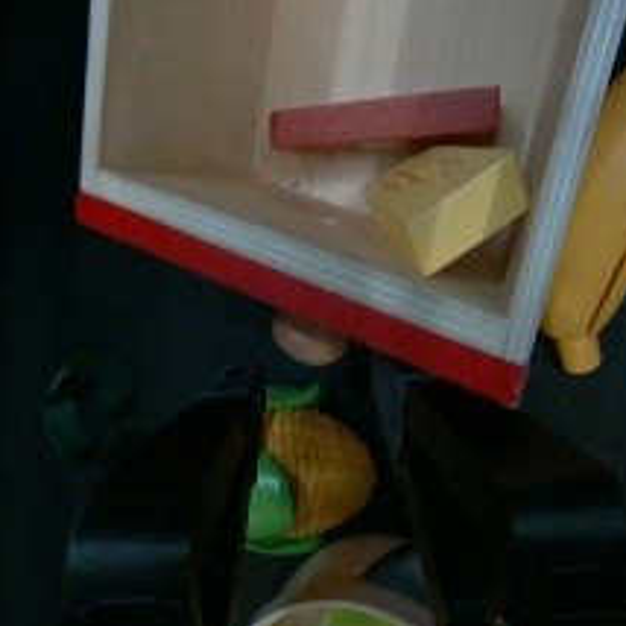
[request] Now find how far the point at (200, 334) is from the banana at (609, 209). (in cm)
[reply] 16.9 centimetres
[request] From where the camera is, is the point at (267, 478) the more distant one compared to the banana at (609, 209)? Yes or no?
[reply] yes
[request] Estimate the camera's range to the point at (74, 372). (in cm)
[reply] 24.3 centimetres
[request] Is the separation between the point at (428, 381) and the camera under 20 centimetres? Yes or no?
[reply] yes
